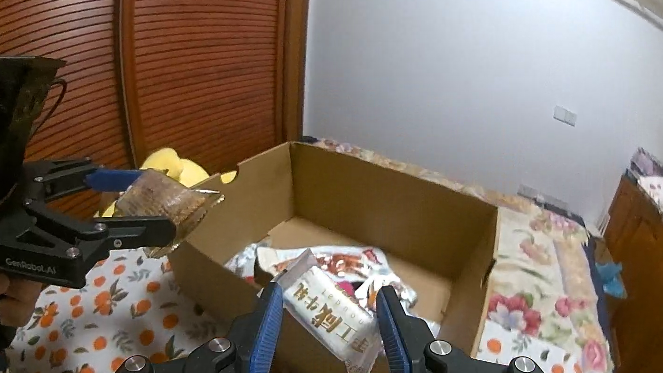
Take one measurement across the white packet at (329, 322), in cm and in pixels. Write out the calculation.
Actual size ≈ 2.2 cm
Opposite edges: (314, 336), (355, 301)
Size in the image = √((355 - 314)² + (336 - 301)²) = 54 px
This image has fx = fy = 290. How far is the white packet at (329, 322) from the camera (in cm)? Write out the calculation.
Distance = focal length · actual size / size in the image = 290 · 2.2 / 54 = 11.8 cm
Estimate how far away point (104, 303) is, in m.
0.279
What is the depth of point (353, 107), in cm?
206.6
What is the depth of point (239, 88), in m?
0.994
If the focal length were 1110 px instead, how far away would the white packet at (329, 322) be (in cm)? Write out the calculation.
Distance = focal length · actual size / size in the image = 1110 · 2.2 / 54 = 45.2 cm
